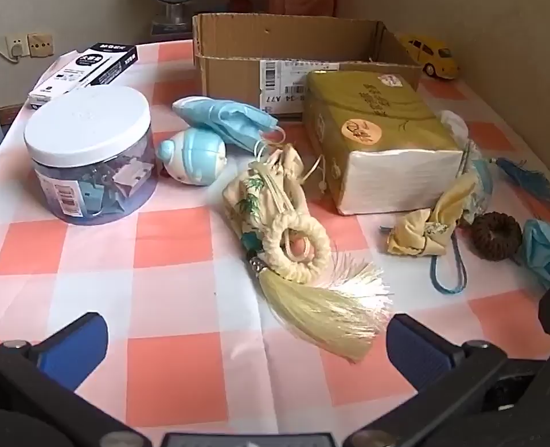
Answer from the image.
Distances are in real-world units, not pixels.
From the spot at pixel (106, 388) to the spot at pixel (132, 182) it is 156 mm.
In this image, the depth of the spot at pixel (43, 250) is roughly 284 mm.
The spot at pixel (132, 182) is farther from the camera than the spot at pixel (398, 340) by 179 mm.
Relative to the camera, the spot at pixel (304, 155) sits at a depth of 380 mm.
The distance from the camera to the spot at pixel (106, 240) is 296 mm.
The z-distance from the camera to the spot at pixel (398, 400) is 216 mm.
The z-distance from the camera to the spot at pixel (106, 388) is 214 mm.
